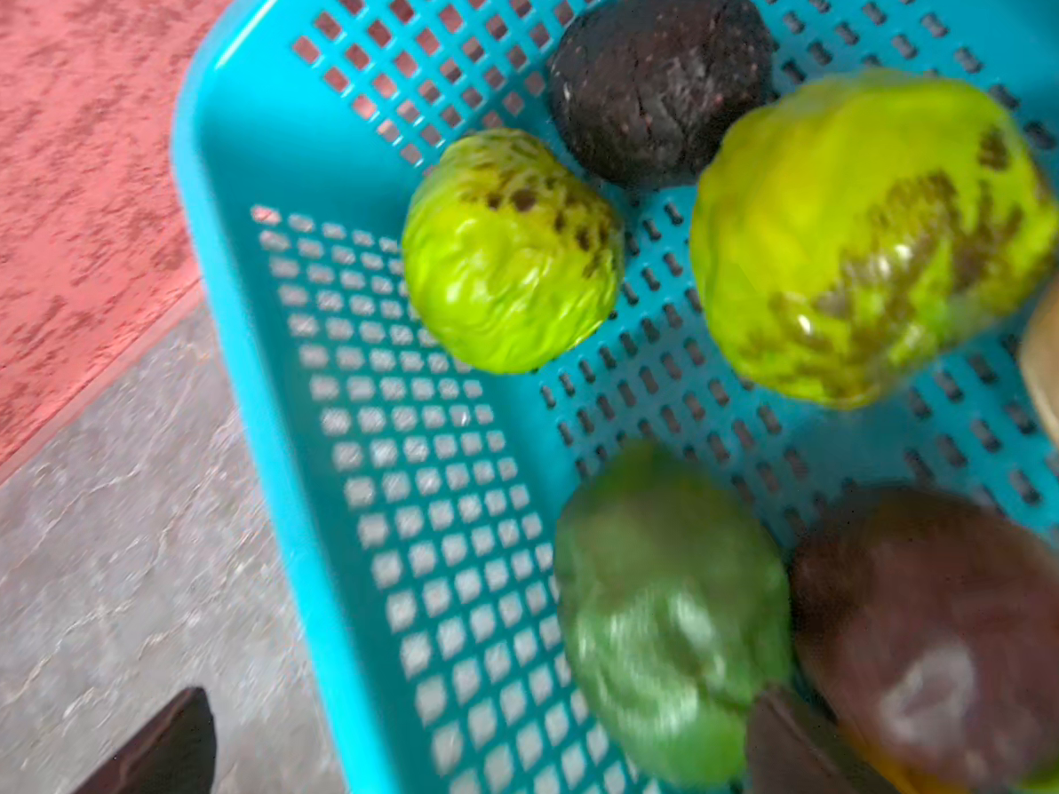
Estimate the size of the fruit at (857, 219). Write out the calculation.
Physical size ~ 6.8 cm
Edge pixels: (784, 97), (938, 353)
Size in the image = sqrt((938 - 784)**2 + (353 - 97)**2) = 299 px
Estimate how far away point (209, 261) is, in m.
0.182
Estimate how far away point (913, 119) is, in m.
0.124
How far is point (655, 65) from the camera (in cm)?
17.4
